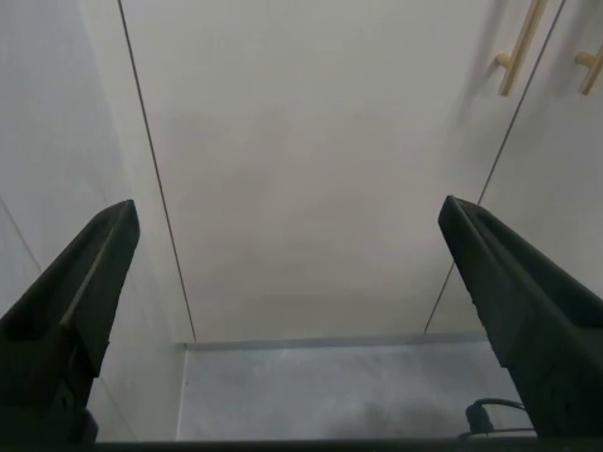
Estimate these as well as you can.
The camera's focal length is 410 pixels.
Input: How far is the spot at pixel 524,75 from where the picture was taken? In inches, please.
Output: 16.8 in
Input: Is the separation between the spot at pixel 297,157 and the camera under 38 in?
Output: yes
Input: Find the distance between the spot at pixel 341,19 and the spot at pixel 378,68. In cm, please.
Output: 6.1 cm
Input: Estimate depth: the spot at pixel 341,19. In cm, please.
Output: 36.1 cm
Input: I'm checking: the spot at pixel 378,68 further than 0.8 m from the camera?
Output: no
